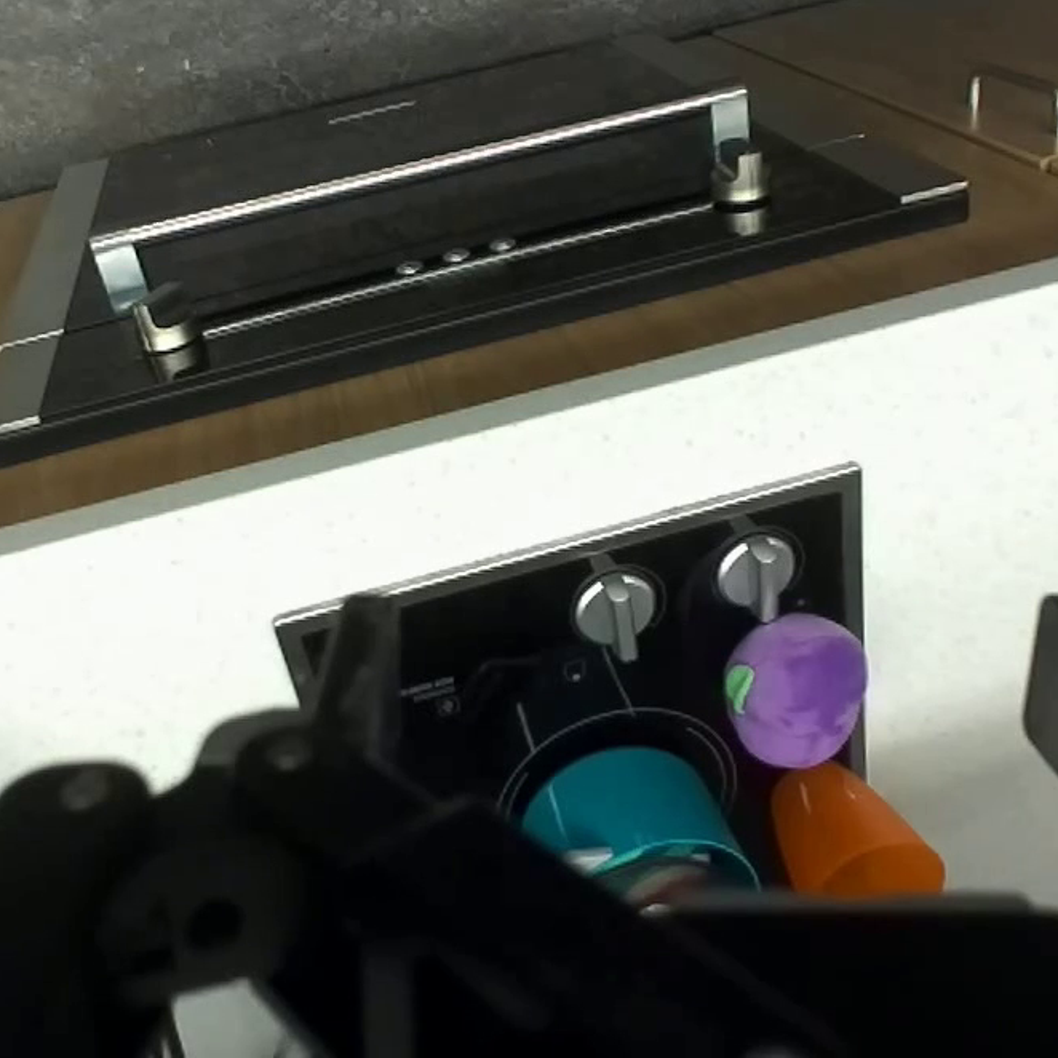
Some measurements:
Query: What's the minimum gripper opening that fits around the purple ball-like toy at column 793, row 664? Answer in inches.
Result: approx. 2.6 in
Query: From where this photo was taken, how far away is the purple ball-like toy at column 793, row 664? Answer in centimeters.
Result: approx. 56.5 cm
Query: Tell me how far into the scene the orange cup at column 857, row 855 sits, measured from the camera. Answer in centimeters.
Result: approx. 59.8 cm
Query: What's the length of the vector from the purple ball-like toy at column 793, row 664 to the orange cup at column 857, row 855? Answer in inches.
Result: approx. 4.6 in
